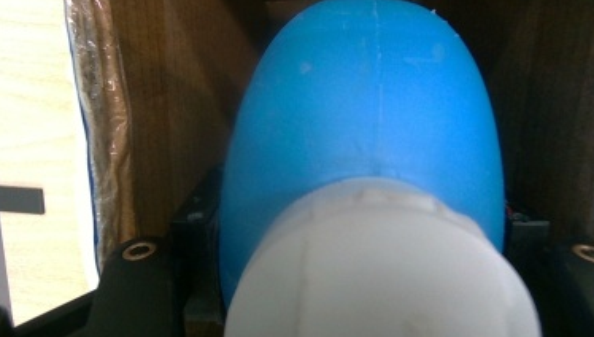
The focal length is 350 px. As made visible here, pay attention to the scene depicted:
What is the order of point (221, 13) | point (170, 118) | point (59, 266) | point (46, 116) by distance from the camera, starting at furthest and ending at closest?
1. point (59, 266)
2. point (46, 116)
3. point (221, 13)
4. point (170, 118)

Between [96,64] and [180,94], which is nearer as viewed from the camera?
[96,64]

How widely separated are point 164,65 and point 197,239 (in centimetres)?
4.5

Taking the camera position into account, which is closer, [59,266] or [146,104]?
[146,104]

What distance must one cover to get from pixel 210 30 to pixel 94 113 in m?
0.05

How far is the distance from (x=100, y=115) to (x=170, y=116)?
2.5 cm

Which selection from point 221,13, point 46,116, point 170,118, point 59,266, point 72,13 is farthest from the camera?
point 59,266

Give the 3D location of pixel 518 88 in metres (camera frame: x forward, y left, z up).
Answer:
(0.093, -0.062, 0.022)

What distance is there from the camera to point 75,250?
0.28m

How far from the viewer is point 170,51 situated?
91 mm

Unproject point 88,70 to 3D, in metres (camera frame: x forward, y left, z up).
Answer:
(0.064, 0.039, 0.018)

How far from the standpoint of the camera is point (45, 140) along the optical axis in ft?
0.88

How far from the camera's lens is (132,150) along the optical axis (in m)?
0.07

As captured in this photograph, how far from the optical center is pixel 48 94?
0.847 ft

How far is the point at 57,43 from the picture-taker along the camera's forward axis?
24.9 centimetres

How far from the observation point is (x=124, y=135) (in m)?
0.07

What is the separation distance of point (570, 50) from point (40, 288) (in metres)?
0.37

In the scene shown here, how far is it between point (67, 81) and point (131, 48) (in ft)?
0.75

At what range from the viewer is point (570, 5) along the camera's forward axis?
0.07 meters

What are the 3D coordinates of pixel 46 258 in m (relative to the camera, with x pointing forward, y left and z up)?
(0.288, 0.205, -0.073)

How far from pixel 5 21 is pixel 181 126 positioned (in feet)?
0.86

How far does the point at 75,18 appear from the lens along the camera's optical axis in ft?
0.20

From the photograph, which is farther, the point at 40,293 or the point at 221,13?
the point at 40,293
